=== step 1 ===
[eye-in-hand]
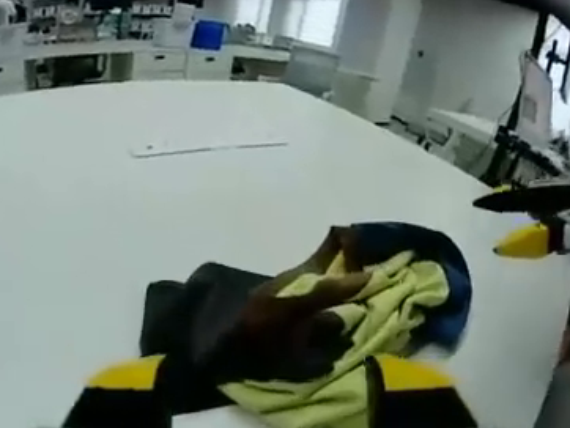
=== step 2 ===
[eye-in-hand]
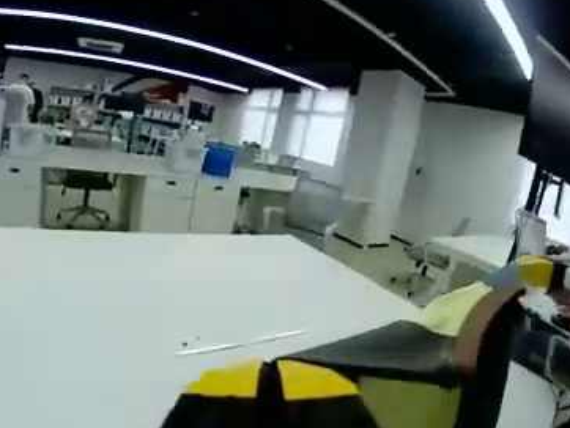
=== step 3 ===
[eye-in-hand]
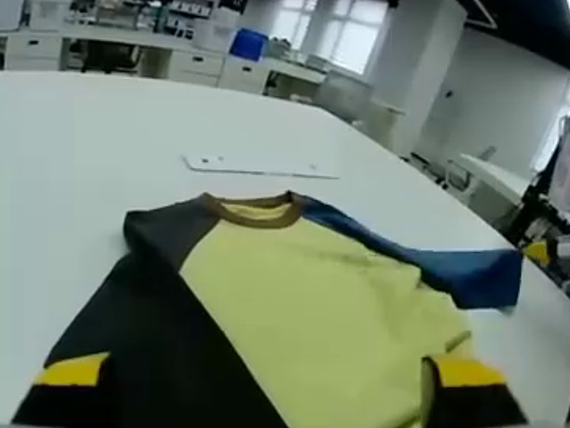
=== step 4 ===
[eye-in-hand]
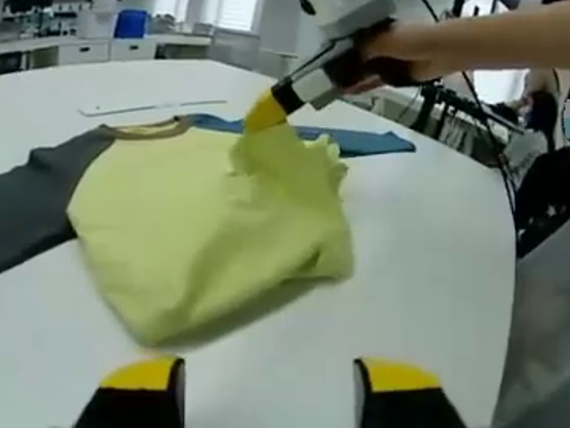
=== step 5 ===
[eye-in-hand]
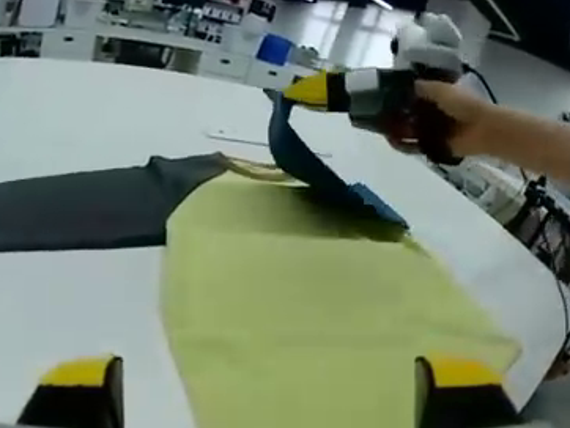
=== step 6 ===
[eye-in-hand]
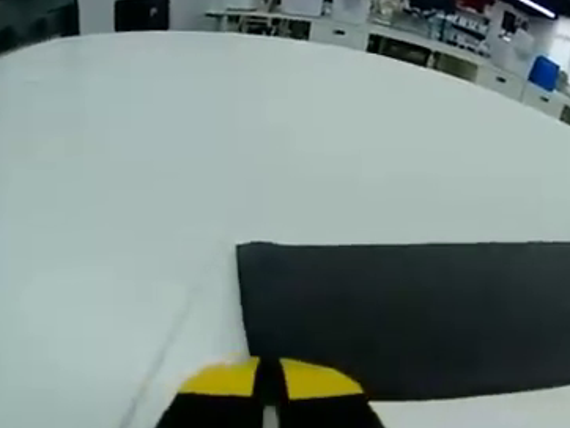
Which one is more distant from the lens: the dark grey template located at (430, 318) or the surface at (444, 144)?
surface at (444, 144)
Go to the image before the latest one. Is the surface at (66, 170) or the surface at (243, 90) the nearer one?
surface at (66, 170)
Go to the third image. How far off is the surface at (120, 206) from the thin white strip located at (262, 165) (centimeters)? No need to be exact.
28
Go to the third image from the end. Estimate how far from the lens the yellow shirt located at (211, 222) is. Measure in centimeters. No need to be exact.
24
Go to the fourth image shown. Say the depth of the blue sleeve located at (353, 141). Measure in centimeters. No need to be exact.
57
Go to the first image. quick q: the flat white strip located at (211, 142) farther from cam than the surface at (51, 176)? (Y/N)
Y
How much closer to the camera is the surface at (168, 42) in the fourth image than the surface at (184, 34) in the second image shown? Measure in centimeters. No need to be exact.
198
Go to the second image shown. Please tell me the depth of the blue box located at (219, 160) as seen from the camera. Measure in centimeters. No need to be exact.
277
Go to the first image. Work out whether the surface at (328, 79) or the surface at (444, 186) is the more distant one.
surface at (328, 79)
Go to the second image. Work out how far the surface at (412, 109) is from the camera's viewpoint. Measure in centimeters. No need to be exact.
465
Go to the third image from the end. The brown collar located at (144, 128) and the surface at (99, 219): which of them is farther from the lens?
brown collar located at (144, 128)
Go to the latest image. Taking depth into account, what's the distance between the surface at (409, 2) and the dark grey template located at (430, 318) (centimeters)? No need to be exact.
644
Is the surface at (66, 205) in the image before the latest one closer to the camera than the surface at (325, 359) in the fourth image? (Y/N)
N
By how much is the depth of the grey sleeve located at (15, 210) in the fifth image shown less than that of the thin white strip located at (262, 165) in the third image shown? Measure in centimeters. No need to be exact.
32
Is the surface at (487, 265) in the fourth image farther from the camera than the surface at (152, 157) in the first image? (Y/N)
N
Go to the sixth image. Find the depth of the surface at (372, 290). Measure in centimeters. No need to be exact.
17
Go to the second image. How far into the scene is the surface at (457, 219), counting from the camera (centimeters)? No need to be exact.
475
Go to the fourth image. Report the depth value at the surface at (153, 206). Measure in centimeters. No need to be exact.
25
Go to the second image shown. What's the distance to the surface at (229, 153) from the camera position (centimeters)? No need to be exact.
277
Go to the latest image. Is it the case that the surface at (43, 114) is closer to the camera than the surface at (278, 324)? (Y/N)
N
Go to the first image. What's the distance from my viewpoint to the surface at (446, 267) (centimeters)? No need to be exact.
30
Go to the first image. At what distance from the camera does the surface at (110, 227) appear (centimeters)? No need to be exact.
31
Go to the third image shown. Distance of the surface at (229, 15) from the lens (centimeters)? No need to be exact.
222
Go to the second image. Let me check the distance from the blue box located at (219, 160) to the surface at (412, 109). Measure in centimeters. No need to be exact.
335
